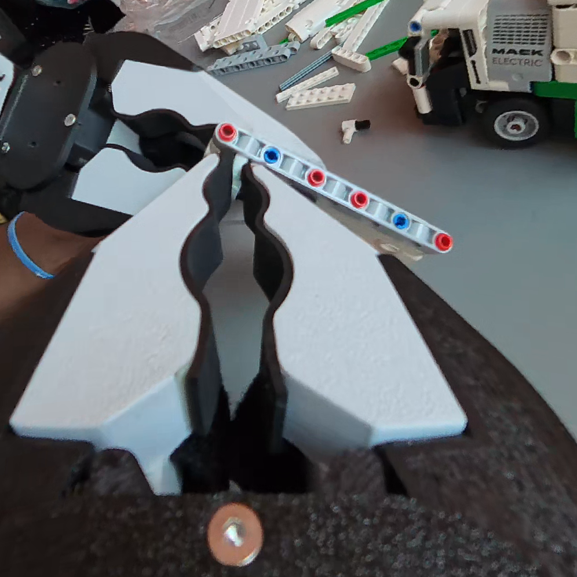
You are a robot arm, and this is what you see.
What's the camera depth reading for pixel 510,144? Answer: 0.23 metres
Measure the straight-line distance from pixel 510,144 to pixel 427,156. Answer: 0.04 metres
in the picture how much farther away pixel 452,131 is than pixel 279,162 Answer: 0.11 metres
